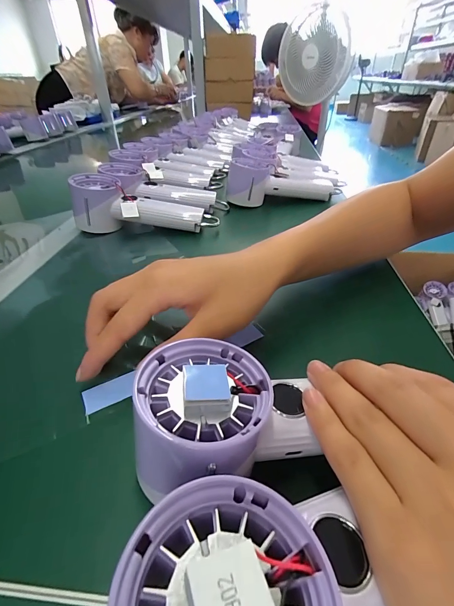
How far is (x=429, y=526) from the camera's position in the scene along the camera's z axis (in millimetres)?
97

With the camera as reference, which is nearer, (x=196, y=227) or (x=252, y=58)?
(x=196, y=227)

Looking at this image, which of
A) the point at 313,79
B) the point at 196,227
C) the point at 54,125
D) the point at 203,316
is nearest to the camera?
the point at 203,316

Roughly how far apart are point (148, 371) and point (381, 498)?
4.16 inches

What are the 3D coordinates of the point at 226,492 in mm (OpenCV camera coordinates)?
(0, 67, 109)

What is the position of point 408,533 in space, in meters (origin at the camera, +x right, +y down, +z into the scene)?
(0.058, 0.074, 0.099)

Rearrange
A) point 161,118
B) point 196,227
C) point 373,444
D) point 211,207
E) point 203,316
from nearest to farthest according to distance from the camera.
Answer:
point 373,444, point 203,316, point 196,227, point 211,207, point 161,118

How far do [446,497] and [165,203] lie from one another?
406 mm

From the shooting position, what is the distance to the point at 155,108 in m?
1.843

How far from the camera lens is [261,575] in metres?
0.086

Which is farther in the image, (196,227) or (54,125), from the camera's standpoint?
(54,125)

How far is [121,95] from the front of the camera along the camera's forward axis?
1.716m

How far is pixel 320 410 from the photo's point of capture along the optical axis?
0.146 m

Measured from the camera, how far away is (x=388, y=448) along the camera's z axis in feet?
0.392

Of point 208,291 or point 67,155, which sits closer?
point 208,291

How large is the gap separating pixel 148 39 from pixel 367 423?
88.23 inches

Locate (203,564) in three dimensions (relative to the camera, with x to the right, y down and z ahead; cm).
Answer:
(-0.7, 7.4, 8.7)

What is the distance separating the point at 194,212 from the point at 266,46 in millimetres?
1990

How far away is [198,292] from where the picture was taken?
19.4 cm

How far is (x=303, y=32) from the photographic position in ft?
4.031

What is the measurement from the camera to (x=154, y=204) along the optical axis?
1.345 ft

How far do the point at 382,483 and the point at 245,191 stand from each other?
42.9cm

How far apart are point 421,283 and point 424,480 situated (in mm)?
1017
